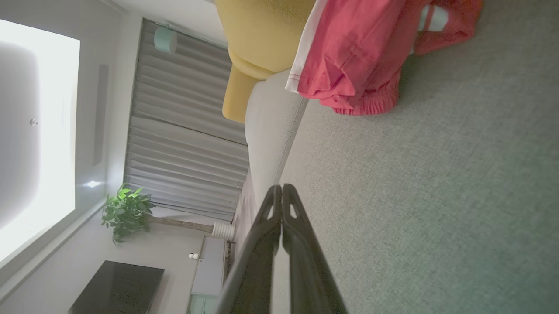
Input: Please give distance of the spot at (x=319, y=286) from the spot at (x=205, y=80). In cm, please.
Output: 384.2
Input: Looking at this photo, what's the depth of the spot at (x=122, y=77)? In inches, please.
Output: 123.4
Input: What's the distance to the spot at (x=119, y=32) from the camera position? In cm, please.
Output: 292.7
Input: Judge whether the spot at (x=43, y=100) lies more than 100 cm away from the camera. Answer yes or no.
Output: yes
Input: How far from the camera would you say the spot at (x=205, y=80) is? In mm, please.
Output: 3385
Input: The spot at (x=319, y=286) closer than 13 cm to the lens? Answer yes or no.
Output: yes
